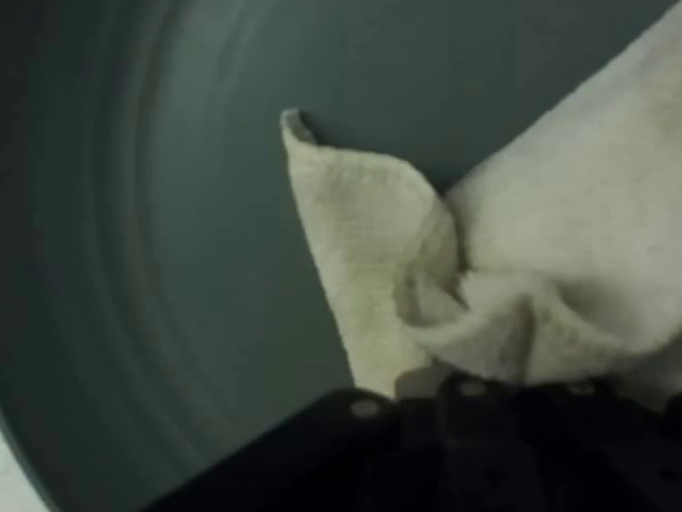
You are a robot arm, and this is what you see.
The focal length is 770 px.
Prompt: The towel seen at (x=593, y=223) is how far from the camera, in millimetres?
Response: 140mm.

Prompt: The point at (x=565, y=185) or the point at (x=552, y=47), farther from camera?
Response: The point at (x=552, y=47).

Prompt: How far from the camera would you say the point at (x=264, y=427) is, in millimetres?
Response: 203mm.

